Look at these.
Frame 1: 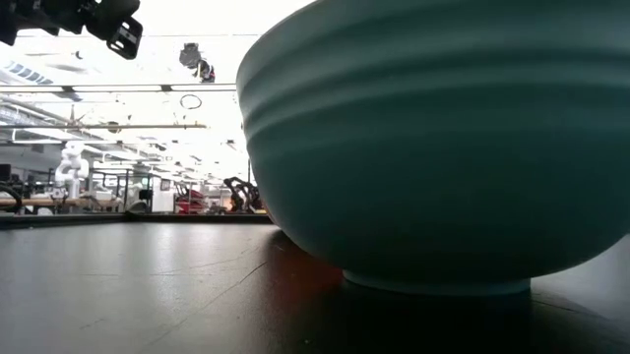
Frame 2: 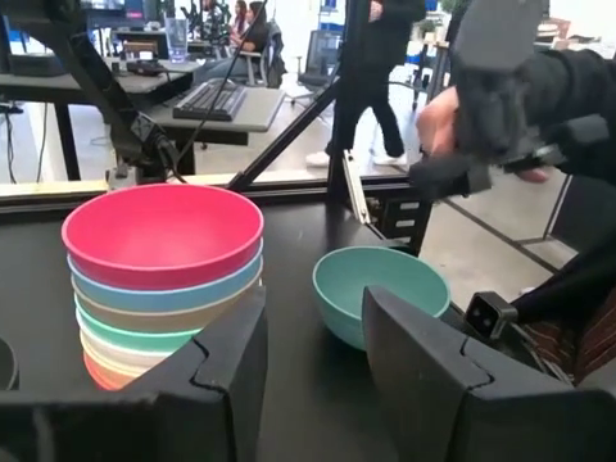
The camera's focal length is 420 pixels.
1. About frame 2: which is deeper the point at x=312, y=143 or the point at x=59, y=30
point at x=312, y=143
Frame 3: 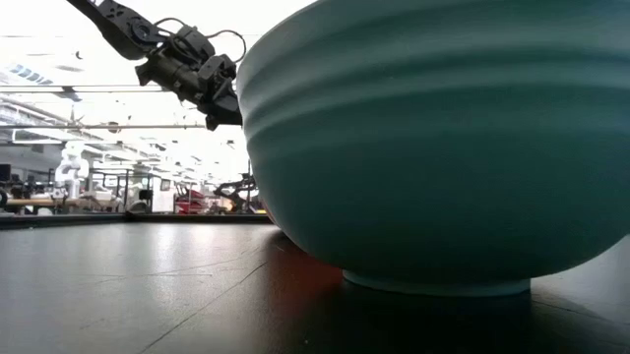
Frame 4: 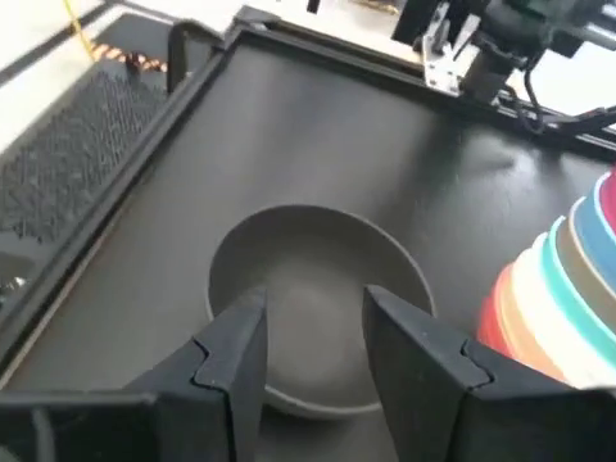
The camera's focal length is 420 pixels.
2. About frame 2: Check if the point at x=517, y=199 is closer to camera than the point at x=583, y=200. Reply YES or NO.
NO
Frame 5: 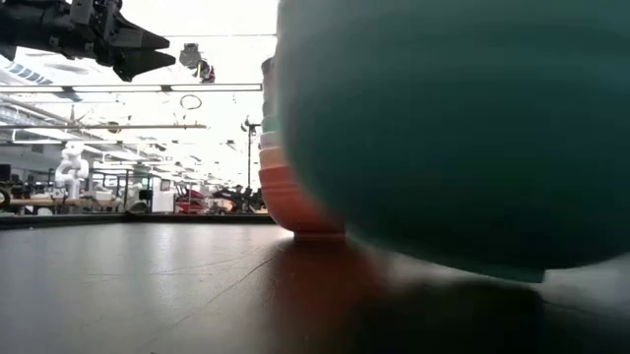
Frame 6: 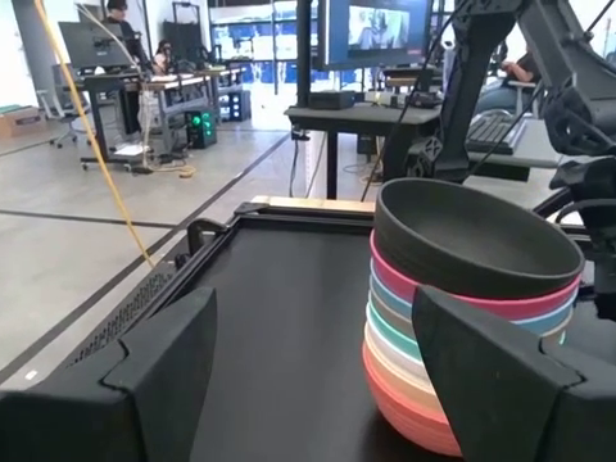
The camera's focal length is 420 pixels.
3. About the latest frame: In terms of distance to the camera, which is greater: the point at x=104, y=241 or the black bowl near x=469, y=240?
point at x=104, y=241
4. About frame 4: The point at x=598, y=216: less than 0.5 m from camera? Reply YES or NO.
YES
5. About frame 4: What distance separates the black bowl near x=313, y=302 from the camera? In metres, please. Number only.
0.34
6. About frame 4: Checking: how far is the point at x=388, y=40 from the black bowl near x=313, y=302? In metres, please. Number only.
0.54
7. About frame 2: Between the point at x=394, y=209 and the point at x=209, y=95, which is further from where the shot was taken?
point at x=209, y=95
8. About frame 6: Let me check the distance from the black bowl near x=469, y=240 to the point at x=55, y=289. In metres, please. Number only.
2.48
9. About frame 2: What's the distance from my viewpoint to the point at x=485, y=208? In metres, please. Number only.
3.09
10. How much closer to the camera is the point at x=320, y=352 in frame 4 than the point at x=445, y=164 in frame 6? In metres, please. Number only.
0.39
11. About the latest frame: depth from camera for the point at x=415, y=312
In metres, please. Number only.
0.11
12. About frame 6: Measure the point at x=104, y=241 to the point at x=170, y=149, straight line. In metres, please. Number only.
2.19
